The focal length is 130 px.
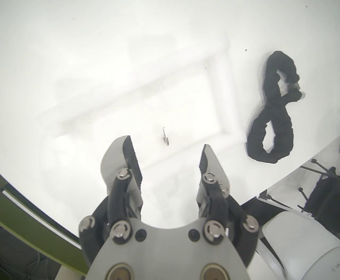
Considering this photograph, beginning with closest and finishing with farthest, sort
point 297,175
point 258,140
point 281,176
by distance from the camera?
point 258,140 < point 281,176 < point 297,175

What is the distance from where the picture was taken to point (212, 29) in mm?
187

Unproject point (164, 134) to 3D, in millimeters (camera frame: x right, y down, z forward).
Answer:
(-3, -16, 222)

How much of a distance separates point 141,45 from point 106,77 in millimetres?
68

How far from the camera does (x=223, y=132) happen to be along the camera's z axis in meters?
0.247

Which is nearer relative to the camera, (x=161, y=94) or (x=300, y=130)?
(x=161, y=94)

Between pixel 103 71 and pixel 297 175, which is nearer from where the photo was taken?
pixel 103 71

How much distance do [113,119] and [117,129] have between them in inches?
0.71

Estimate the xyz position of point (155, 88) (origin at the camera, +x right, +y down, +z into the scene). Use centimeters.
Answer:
(-1.7, -8.5, 19.2)

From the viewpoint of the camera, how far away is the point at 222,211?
0.226 feet

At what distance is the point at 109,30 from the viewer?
163 millimetres

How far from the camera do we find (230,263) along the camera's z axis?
0.047 meters

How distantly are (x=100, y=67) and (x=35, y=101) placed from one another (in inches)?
4.34

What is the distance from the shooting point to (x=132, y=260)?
0.162ft

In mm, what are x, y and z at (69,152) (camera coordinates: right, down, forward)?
(-162, 14, 206)

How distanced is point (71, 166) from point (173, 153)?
0.594 feet

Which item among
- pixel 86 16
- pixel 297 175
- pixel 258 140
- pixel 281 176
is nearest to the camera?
pixel 86 16

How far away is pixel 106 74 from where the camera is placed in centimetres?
18.1

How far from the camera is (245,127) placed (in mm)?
258

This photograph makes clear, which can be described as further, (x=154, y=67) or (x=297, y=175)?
(x=297, y=175)

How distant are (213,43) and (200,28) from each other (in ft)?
0.198

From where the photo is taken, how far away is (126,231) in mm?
58

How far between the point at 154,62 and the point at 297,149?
0.411 meters
